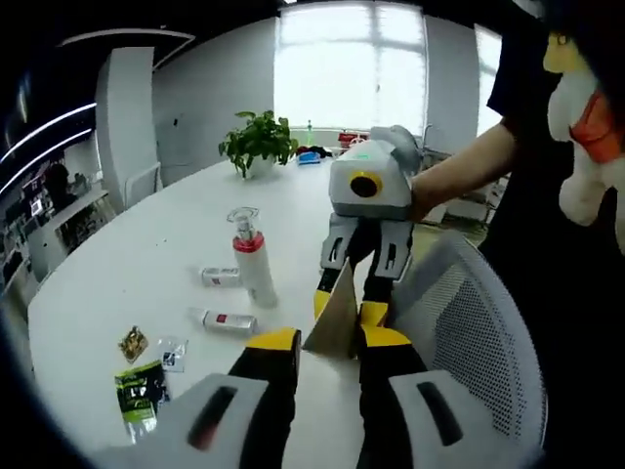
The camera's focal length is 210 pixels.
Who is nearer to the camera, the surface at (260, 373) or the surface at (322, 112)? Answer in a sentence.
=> The surface at (260, 373) is the nearer one.
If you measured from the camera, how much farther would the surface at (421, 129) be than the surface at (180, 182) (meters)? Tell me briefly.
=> by 0.85m
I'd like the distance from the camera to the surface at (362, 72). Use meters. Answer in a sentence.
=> The depth is 1.74m.
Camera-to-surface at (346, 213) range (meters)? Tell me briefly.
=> Roughly 0.20m from the viewpoint.
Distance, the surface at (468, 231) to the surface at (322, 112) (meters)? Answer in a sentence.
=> I get 2.21m.
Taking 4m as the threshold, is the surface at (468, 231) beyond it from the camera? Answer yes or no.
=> no
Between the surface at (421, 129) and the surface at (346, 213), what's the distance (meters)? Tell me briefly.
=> Close to 2.35m.
